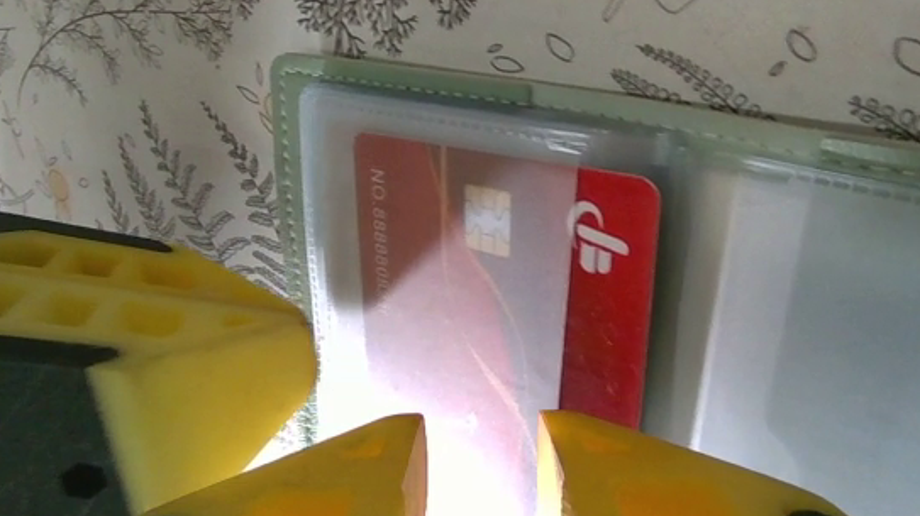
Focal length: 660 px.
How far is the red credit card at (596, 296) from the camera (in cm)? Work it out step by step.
True span ≈ 1.3 cm
Opposite edges: (567, 294), (652, 300)
Apparent span = √((652 - 567)² + (300 - 294)²) = 85 px
Distance = focal length × true span / apparent span = 660 × 1.3 / 85 = 10.1 cm
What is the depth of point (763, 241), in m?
0.086
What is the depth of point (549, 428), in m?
0.082
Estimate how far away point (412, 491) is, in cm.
7.7
